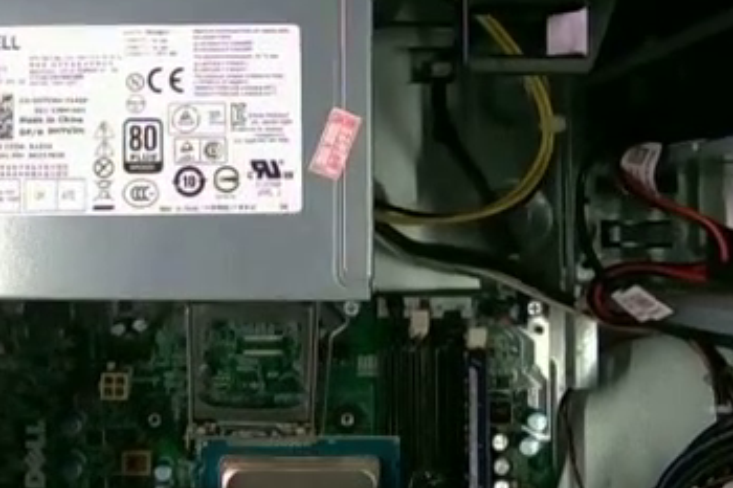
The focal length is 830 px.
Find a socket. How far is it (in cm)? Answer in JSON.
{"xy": [254, 367], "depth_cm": 32.4}
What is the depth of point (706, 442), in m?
0.276
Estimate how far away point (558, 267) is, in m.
0.336
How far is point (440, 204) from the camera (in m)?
0.338
